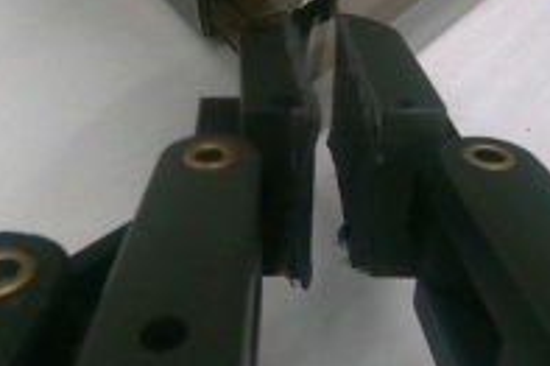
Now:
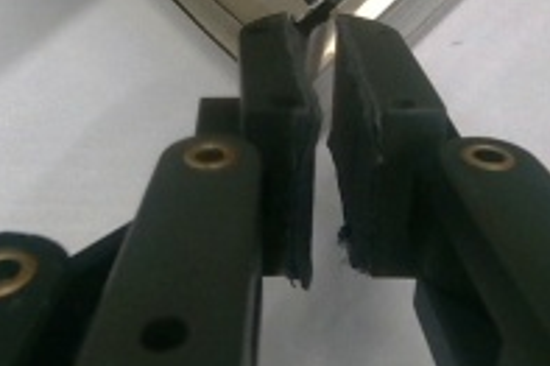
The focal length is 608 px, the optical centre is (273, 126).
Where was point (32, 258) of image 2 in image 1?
on the gripper
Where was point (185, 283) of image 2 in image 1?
on the gripper
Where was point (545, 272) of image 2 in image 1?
on the gripper
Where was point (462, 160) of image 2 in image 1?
on the gripper
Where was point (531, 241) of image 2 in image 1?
on the gripper
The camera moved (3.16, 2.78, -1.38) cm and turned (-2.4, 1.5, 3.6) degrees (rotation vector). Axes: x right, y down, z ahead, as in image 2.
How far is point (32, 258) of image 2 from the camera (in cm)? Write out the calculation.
In image 1: it moves with the camera, so can't triangulate
Depth by eye ≈ 6.1 cm
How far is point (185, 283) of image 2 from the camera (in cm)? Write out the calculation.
In image 1: it moves with the camera, so can't triangulate
Depth by eye ≈ 5.5 cm
